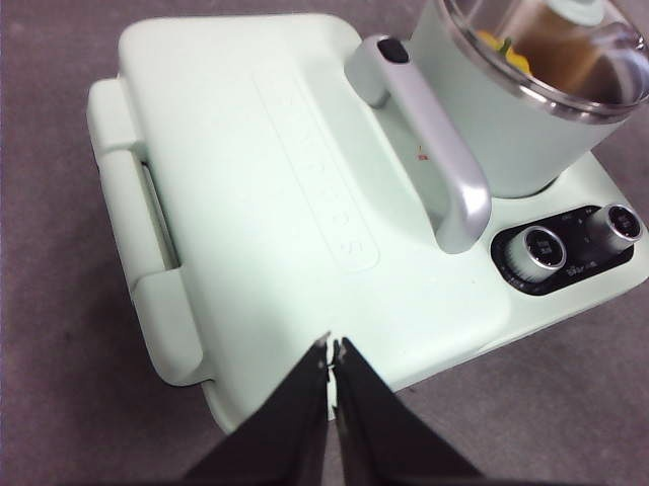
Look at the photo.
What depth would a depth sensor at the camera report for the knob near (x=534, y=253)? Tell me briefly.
I'd estimate 297 millimetres.
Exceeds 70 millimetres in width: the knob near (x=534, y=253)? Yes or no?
no
